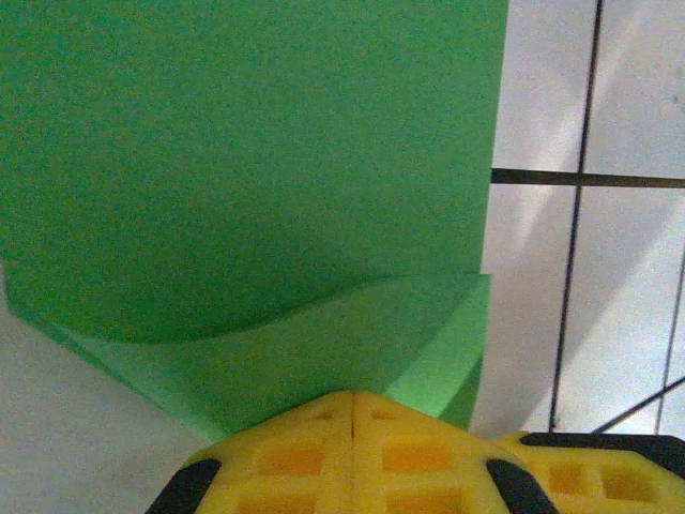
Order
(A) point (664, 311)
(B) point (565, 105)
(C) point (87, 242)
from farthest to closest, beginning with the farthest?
(A) point (664, 311), (B) point (565, 105), (C) point (87, 242)

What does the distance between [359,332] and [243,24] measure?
0.201ft

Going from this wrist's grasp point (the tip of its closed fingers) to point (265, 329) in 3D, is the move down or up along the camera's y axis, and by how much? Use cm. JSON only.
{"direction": "up", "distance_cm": 2.1}

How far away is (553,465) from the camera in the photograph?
0.104 meters

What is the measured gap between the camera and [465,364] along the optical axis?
0.112 meters

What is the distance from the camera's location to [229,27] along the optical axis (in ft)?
0.220

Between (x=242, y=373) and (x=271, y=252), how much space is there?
2.3 centimetres

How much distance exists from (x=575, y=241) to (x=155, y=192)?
0.129 metres

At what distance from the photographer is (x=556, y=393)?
147 millimetres

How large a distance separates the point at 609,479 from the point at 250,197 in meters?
0.105

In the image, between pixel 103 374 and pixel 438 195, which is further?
pixel 438 195

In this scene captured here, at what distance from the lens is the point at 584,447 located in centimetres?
10.6

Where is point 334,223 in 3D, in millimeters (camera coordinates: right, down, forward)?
(-1, -7, 84)

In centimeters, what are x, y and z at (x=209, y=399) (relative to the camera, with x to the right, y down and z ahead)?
(-2.3, 2.5, 7.5)

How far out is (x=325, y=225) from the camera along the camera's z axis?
0.273ft

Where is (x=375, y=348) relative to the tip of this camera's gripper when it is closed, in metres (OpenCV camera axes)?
(0.006, -0.015, 0.000)

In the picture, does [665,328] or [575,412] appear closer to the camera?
[575,412]

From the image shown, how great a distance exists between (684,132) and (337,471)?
0.648 ft

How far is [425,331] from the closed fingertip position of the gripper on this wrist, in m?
0.027

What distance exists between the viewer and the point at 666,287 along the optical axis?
18.7cm

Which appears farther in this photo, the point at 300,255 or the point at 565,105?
the point at 565,105

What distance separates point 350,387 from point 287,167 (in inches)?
1.91

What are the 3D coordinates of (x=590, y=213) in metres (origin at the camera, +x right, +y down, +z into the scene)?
(0.084, -0.015, 0.141)

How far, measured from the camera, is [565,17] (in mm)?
117

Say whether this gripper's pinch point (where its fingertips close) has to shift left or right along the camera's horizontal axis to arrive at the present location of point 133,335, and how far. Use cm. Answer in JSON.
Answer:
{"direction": "left", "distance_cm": 3.4}

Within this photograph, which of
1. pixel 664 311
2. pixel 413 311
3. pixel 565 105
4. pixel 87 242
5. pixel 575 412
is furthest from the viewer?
pixel 664 311

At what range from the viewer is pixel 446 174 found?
0.329 ft
